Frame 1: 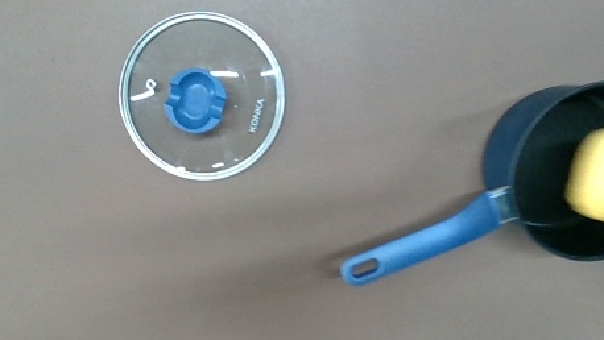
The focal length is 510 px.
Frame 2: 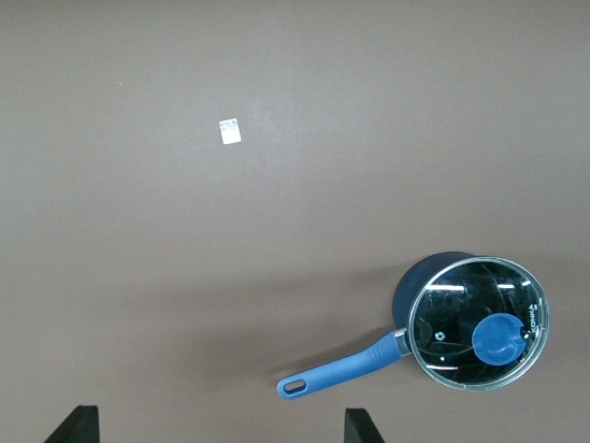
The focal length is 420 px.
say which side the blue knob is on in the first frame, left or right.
left
